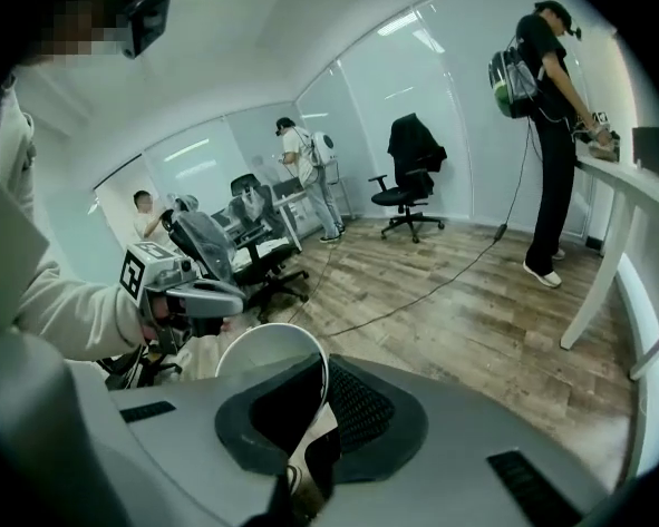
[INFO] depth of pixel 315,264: 1.851 m.
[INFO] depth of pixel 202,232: 0.965 m.
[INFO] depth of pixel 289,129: 1.670 m.
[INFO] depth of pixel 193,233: 0.914 m.
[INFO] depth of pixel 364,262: 1.541 m.
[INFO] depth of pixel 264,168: 2.374 m.
